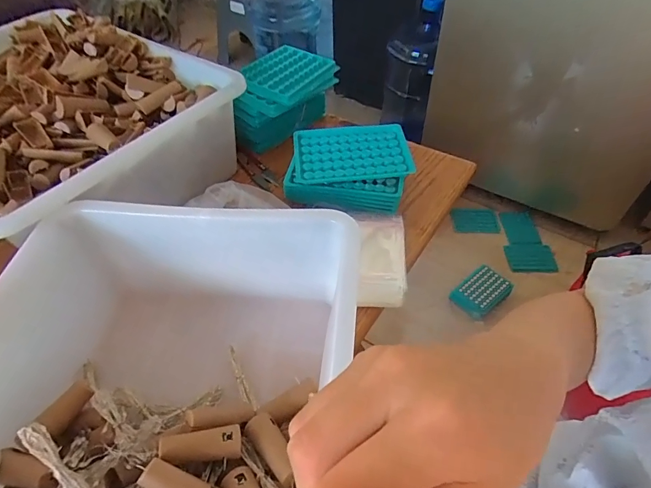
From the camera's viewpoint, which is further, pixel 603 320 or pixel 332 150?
pixel 332 150

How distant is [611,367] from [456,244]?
86.1cm

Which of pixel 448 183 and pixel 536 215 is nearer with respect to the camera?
pixel 448 183

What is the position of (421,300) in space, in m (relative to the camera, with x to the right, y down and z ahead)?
(0.243, 0.144, 0.992)

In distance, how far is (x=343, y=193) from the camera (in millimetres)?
442

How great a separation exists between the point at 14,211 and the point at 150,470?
0.736 feet

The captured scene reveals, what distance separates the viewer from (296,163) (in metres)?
0.456

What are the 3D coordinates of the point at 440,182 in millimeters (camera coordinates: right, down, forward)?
(142, -74, 489)

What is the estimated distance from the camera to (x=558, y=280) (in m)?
1.021

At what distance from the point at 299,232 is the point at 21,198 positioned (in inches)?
10.25

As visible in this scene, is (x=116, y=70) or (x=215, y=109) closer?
(x=215, y=109)

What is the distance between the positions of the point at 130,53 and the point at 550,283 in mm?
1029

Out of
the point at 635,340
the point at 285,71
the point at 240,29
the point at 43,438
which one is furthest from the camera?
the point at 240,29

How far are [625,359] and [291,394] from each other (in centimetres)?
23.6

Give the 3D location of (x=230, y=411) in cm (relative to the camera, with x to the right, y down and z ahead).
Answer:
(-6.9, 12.3, 28.6)

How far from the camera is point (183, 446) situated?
249mm

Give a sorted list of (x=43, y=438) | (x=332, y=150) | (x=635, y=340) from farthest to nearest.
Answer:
(x=332, y=150), (x=635, y=340), (x=43, y=438)

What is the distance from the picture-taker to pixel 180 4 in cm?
201.4

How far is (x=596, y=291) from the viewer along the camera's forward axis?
0.277 metres

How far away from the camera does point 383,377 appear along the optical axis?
0.128 meters

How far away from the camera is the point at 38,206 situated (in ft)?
1.056

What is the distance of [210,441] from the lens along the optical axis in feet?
0.832

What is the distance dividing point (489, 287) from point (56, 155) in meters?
0.891
